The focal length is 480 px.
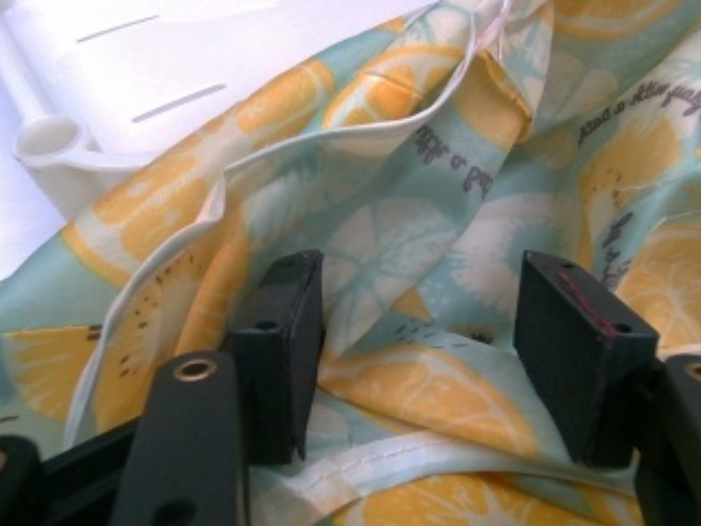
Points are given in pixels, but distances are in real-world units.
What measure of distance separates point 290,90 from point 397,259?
1.54 inches

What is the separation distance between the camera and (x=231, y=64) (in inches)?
7.54

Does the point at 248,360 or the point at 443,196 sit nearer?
the point at 248,360

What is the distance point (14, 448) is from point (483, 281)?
105 millimetres

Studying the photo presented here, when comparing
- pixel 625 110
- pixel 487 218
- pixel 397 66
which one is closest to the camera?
pixel 397 66

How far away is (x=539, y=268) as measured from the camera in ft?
0.277

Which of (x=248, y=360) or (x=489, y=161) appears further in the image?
(x=489, y=161)

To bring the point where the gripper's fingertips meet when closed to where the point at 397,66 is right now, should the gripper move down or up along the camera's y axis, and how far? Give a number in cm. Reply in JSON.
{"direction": "up", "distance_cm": 4.4}

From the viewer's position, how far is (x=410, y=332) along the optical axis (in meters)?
0.107

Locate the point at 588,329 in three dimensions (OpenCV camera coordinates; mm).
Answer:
(35, 10, 68)

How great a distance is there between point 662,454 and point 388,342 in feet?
0.182

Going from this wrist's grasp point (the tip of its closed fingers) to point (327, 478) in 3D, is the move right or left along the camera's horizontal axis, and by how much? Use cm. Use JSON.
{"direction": "left", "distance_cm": 1.9}

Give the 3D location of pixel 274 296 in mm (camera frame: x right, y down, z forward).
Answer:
(-11, 5, 73)

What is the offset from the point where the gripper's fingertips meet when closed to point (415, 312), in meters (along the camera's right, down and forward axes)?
(0.000, 0.004, 0.003)

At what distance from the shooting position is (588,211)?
11.1 cm

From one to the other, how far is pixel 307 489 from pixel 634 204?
3.60 inches

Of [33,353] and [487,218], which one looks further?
[487,218]

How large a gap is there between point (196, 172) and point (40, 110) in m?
0.066

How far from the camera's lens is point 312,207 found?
9.1 cm

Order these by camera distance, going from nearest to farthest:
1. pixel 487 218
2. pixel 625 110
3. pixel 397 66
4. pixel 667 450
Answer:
pixel 667 450, pixel 397 66, pixel 625 110, pixel 487 218

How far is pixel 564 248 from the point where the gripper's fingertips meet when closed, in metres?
0.048

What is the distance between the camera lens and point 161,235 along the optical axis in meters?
0.079

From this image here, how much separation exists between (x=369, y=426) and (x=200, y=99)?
140mm

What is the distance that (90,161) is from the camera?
0.348 feet

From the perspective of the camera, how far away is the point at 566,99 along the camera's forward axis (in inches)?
4.78

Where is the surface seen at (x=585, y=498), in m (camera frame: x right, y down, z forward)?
(0.036, 0.036, 0.070)

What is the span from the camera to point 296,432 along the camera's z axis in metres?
0.070
